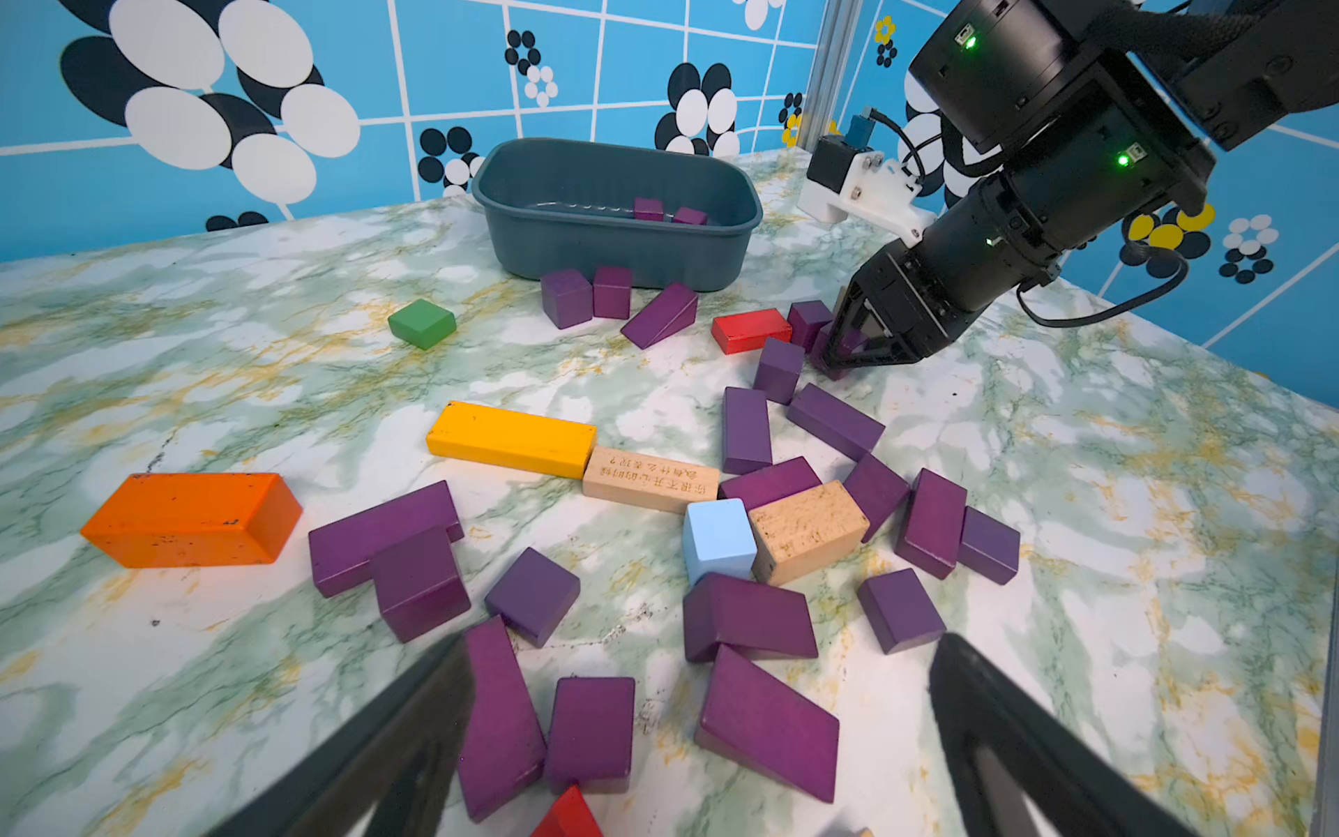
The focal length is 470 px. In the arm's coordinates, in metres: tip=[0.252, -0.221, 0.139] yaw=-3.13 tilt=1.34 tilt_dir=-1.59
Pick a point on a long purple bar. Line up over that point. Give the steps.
Long purple bar: at (741, 614)
Going straight down, the gripper lands at: (649, 807)
Offset right in the image ≈ 0.037 m
Offset up in the image ≈ 0.063 m
Image right, in the arm's axes = (cos(yaw), sin(yaw)) = (cos(-3.13), sin(-3.13)) = (-1.000, -0.012)
Image up, in the arm's axes = (-sin(yaw), cos(yaw)) = (0.012, -1.000)
Move = offset right · image right + offset up · image up = 0.037 · (-1.000, -0.012) + 0.063 · (0.012, -1.000) = (-0.036, -0.063) m
Goal = tip + move = (0.252, -0.221) + (-0.036, -0.063) = (0.216, -0.284) m
Length of the move = √((-0.036)² + (-0.063)²) = 0.073 m
Already lined up (within 0.02 m)? 0.073 ≥ 0.02, so no
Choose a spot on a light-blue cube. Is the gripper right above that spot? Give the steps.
Light-blue cube: at (718, 533)
Going straight down, the gripper lands at: (649, 807)
Offset right in the image ≈ 0.026 m
Offset up in the image ≈ 0.094 m
Image right, in the arm's axes = (cos(yaw), sin(yaw)) = (cos(-3.13), sin(-3.13)) = (-1.000, -0.012)
Image up, in the arm's axes = (-sin(yaw), cos(yaw)) = (0.012, -1.000)
Move = offset right · image right + offset up · image up = 0.026 · (-1.000, -0.012) + 0.094 · (0.012, -1.000) = (-0.025, -0.094) m
Goal = tip + move = (0.252, -0.221) + (-0.025, -0.094) = (0.227, -0.315) m
Length of the move = √((-0.025)² + (-0.094)²) = 0.097 m
Lined up (within 0.02 m)? 0.097 ≥ 0.02, so no
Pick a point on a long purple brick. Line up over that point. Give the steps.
Long purple brick: at (932, 530)
Going straight down, the gripper lands at: (649, 807)
Offset right in the image ≈ 0.151 m
Offset up in the image ≈ 0.115 m
Image right, in the arm's axes = (cos(yaw), sin(yaw)) = (cos(-3.13), sin(-3.13)) = (-1.000, -0.012)
Image up, in the arm's axes = (-sin(yaw), cos(yaw)) = (0.012, -1.000)
Move = offset right · image right + offset up · image up = 0.151 · (-1.000, -0.012) + 0.115 · (0.012, -1.000) = (-0.150, -0.117) m
Goal = tip + move = (0.252, -0.221) + (-0.150, -0.117) = (0.102, -0.338) m
Length of the move = √((-0.150)² + (-0.117)²) = 0.190 m
Already lined up (within 0.02 m)? 0.190 ≥ 0.02, so no
